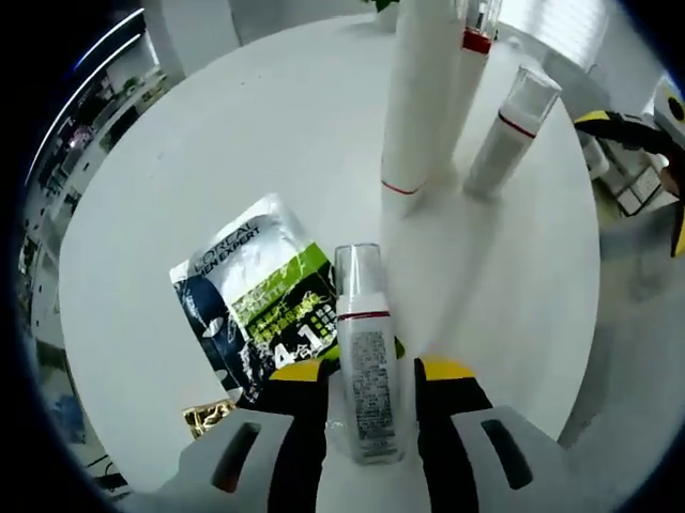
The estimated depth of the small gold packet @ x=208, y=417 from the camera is 4 inches.
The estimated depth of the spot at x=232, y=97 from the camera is 10 inches.
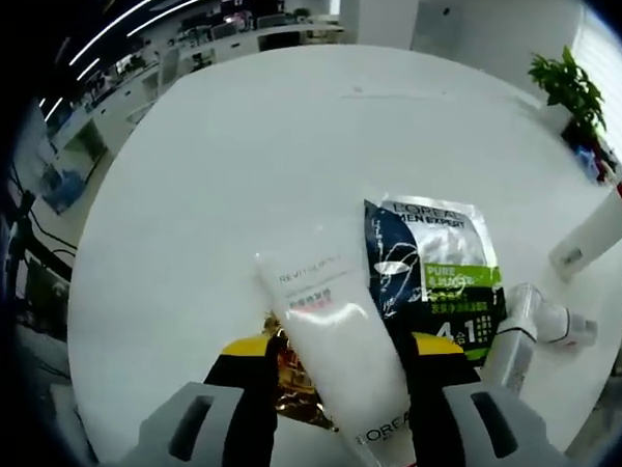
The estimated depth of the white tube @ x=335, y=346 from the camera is 4 inches.
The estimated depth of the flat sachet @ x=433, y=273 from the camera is 5 inches.
